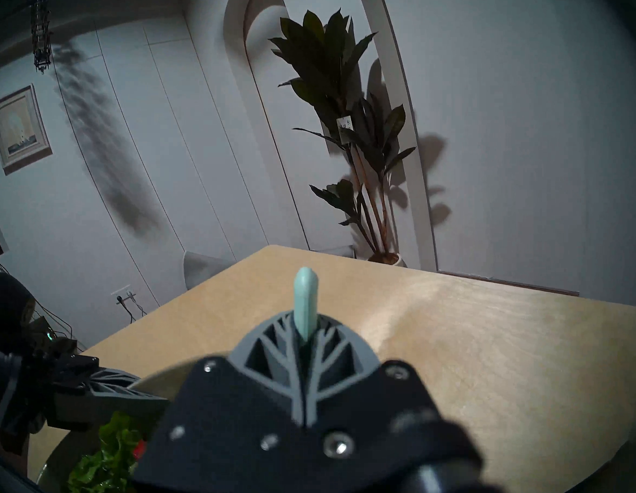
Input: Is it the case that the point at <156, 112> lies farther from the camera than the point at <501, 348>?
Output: Yes
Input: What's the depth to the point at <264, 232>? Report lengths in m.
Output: 2.67 m
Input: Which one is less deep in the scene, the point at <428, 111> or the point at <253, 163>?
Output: The point at <428, 111>
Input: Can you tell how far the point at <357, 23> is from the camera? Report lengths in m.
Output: 1.12 m
